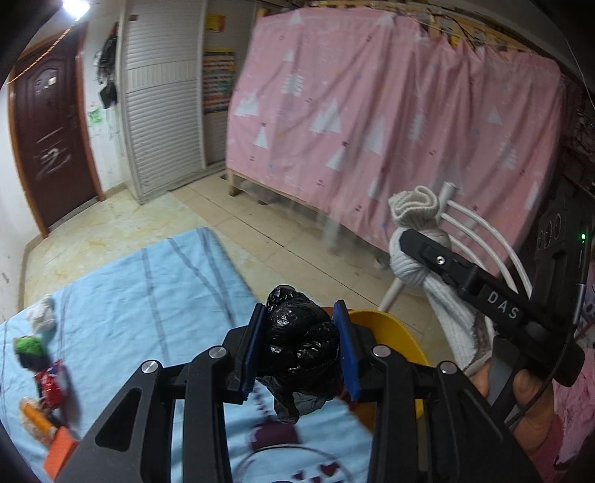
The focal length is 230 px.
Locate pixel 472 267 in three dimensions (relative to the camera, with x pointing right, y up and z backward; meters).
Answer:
(0.091, -0.007, -0.094)

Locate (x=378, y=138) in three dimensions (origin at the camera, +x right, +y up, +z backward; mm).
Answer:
(400, 579, -1003)

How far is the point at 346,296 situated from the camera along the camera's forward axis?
1.214 m

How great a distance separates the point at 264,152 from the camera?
1.410 meters

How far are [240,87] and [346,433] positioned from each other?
6.005 ft

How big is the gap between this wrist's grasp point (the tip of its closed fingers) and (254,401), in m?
0.114

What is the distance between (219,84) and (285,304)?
2383 millimetres

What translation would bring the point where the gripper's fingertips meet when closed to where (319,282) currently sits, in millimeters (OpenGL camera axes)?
(114, -131, -1138)

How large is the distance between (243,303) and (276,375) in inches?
6.92

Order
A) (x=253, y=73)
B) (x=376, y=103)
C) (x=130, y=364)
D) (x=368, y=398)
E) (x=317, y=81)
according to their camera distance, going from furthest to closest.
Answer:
(x=253, y=73)
(x=317, y=81)
(x=376, y=103)
(x=130, y=364)
(x=368, y=398)

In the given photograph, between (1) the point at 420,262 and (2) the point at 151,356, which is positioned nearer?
(1) the point at 420,262

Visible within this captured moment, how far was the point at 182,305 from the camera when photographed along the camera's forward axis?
23.6 cm

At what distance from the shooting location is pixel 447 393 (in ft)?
0.159

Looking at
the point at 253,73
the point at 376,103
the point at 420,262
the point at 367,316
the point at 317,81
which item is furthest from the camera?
the point at 253,73

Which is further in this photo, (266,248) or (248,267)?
(266,248)

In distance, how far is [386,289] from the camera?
4.183 ft

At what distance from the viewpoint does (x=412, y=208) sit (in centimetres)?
15.1

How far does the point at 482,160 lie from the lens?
0.770 metres

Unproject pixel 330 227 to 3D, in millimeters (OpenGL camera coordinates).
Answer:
(187, 150, -1338)

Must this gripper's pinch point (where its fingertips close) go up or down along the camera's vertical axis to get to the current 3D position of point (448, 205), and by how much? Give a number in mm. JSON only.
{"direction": "up", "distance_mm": 136}

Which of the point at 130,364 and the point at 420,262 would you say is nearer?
the point at 420,262

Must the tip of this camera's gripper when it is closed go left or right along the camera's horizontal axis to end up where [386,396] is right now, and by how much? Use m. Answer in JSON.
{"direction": "right", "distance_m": 0.026}

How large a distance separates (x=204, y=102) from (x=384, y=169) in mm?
1765

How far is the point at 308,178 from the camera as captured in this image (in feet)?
4.292

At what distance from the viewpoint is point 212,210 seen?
1.687 meters

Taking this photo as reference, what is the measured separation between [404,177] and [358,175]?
24.9 centimetres

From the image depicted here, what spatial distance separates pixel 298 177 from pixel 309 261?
522 millimetres
